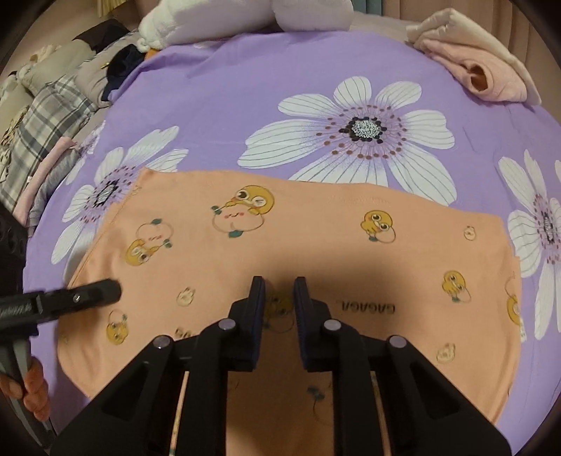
**What is the depth value of the purple flowered bedsheet at (228, 105)?**
10.3 in

**Now find how far the purple flowered bedsheet at (228, 105) is from the spot at (418, 237).**
11.1 in

**Find out if the spot at (418, 237) is farther than 3 in from the camera**
yes

